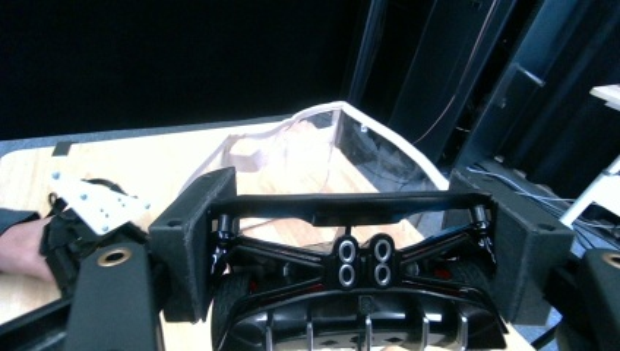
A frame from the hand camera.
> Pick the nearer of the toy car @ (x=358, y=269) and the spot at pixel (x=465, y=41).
The toy car @ (x=358, y=269).
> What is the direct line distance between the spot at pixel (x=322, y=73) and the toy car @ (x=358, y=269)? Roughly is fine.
1.6 meters.
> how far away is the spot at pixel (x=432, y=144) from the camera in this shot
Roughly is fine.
1.6 meters.
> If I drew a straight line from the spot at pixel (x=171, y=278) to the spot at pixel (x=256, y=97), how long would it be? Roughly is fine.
1.5 meters.
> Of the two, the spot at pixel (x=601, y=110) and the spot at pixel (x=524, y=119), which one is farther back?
The spot at pixel (x=524, y=119).
